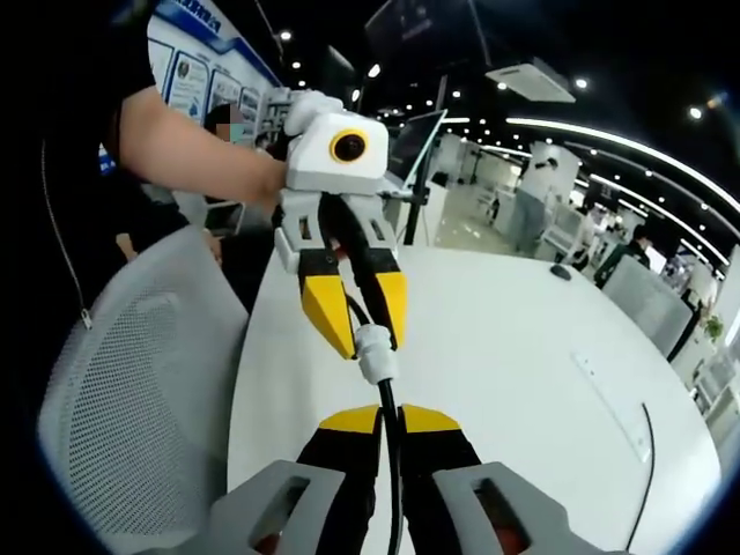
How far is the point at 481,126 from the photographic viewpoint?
458.5 cm

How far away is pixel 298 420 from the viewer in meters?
0.226

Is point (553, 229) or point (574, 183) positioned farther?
point (574, 183)

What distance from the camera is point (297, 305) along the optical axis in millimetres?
389

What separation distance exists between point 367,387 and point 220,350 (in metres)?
0.197

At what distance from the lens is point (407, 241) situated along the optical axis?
83.1cm

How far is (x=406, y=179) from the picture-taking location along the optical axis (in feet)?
1.894

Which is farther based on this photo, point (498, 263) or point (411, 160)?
point (498, 263)

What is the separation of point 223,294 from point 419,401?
0.306 m

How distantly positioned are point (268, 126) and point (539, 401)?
5079 millimetres

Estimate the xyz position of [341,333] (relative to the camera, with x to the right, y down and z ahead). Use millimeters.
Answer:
(-20, 25, 127)

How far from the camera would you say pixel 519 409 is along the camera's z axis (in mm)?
268

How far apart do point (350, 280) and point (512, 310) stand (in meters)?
0.356

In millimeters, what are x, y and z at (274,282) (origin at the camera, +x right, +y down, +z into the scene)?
(-197, -8, 432)

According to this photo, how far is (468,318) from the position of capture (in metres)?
0.435

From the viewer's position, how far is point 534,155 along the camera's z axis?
437.9 centimetres

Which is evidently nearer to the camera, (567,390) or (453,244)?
(567,390)

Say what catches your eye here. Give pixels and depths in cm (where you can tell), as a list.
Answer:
- cable (392, 457)
- gland (376, 349): 12.4 cm
